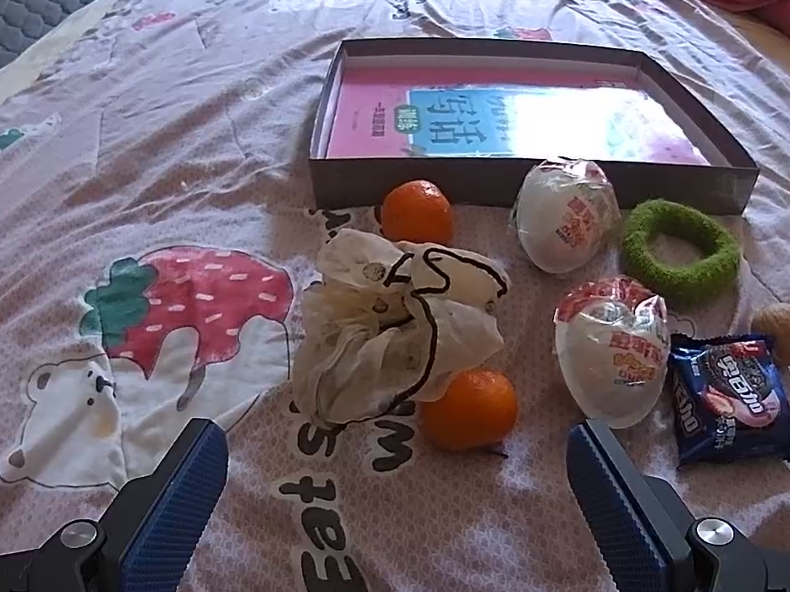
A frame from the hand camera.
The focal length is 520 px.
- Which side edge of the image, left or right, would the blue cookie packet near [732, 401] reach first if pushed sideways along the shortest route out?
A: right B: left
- A
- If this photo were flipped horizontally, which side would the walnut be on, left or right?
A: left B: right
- A
